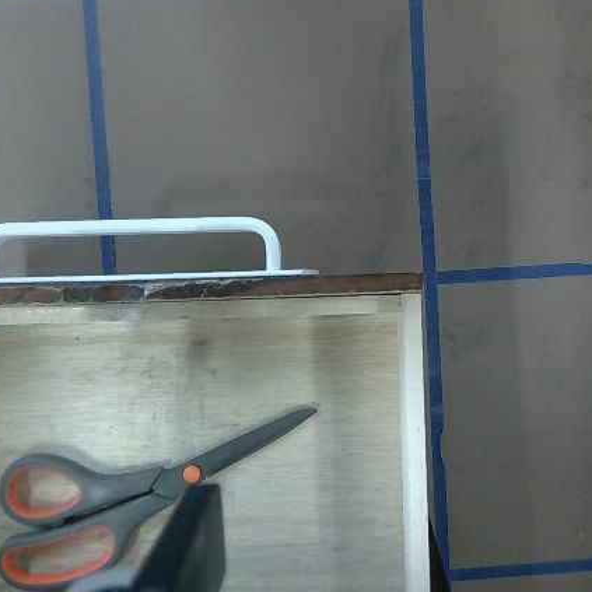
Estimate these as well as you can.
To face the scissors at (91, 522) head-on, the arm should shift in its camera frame down.
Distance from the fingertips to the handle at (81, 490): 291 millimeters.
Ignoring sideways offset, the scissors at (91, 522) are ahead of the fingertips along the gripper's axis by 206 millimeters.
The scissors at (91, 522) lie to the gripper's left.
